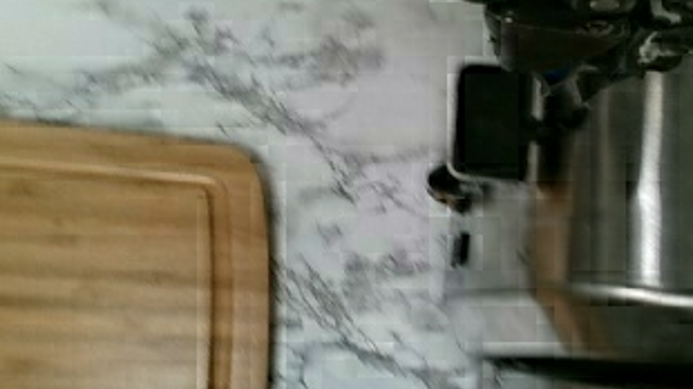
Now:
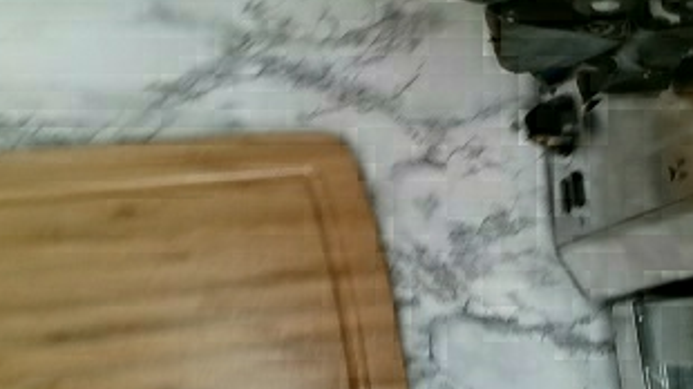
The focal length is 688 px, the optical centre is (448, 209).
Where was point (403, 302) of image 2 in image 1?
[285, 321]
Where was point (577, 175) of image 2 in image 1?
[466, 235]
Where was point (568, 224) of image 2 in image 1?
[452, 279]
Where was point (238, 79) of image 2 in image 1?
[164, 81]
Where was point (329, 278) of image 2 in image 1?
[210, 288]
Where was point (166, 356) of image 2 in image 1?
[33, 336]
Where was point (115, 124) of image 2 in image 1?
[34, 102]
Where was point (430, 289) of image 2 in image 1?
[315, 313]
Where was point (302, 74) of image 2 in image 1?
[230, 87]
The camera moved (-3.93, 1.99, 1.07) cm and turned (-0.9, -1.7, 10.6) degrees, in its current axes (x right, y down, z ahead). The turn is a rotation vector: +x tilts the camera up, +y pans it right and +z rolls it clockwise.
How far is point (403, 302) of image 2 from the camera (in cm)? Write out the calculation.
Same point in image 1: (285, 321)
Lens distortion: small
Corrected for the turn = (285, 321) rotated by (0.9, 1.7, -10.6) degrees = (329, 335)
Disparity in x = 329 - 403 = -74 px
Pixels from centre = 329 - 448 = -119 px
Depth = (focal length · move right - pixels from centre · move ahead) / disparity = (688 · (-3.93) - (-119) · 1.07) / (-74) = (-2703.84 - (-127.33)) / (-74) = -2576.51 / (-74) = 34.8 cm
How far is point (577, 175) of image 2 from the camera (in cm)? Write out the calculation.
Same point in image 1: (466, 235)
Lens distortion: small
Corrected for the turn = (466, 235) rotated by (0.9, 1.7, -10.6) degrees = (490, 219)
Disparity in x = 490 - 577 = -87 px
Pixels from centre = 490 - 448 = 42 px
Depth = (focal length · move right - pixels from centre · move ahead) / disparity = (688 · (-3.93) - 42 · 1.07) / (-87) = (-2703.84 - 44.94) / (-87) = -2748.78 / (-87) = 31.6 cm
